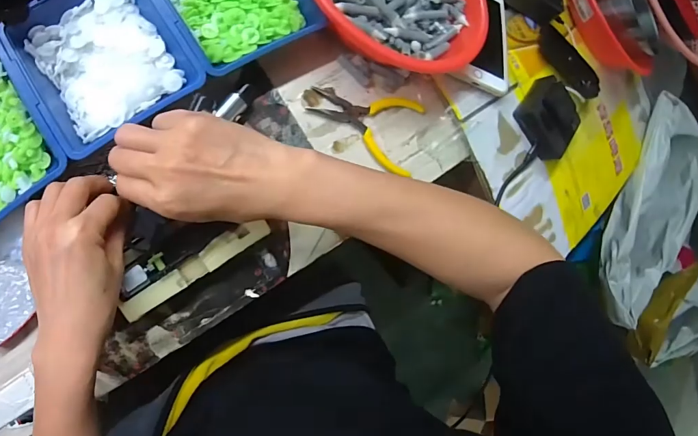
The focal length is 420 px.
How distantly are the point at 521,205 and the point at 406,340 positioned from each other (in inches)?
25.86

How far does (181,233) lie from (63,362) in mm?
132

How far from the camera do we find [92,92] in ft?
0.92

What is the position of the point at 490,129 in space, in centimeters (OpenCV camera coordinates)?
(16.1, -9.9, 44.5)

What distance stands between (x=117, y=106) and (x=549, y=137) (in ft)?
1.46

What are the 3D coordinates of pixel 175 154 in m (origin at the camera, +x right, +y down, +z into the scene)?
(-0.103, -0.040, 0.236)

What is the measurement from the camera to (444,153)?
431 millimetres

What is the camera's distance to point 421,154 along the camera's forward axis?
42.2 centimetres

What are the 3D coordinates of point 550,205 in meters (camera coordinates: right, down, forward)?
(0.260, -0.022, 0.492)

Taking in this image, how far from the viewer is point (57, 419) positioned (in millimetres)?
202

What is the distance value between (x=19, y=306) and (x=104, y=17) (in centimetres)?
25.5

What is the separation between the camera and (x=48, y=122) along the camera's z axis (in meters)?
0.25

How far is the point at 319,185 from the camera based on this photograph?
0.27 m

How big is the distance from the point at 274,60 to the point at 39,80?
0.20 metres

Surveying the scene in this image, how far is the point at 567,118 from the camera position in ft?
1.45

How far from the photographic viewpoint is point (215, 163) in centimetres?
24.4

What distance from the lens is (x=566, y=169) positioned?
503mm
